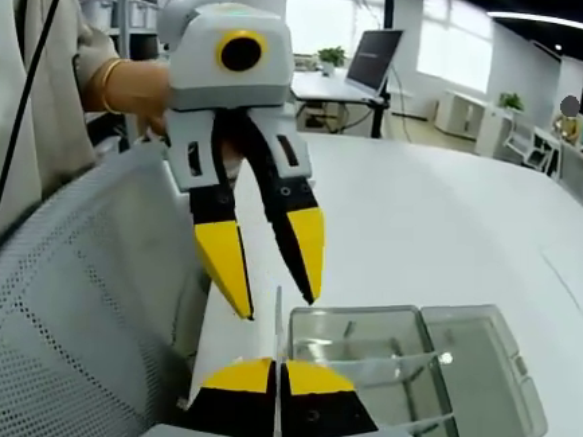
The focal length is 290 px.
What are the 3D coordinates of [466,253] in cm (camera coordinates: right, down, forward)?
(26.8, 5.0, 37.2)

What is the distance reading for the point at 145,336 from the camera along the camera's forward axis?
23.3cm

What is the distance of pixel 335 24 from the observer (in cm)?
380.7

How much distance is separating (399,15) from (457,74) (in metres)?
1.44

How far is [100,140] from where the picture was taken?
1.83 meters

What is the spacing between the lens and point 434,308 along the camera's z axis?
0.24m

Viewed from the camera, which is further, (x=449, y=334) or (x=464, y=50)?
(x=464, y=50)

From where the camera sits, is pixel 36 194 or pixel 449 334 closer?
pixel 36 194

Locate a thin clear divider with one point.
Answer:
[278,323]

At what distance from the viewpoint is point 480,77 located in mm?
3892

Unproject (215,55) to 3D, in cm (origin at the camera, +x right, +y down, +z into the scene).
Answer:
(-4.0, -9.0, 13.4)

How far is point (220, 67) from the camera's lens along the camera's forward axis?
141 mm

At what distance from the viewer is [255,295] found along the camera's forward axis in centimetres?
29.3

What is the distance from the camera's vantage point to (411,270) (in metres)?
0.34

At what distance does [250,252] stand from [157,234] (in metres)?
0.12

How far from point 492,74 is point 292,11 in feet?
12.36

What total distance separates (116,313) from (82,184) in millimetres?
117

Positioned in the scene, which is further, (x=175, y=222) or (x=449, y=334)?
(x=175, y=222)
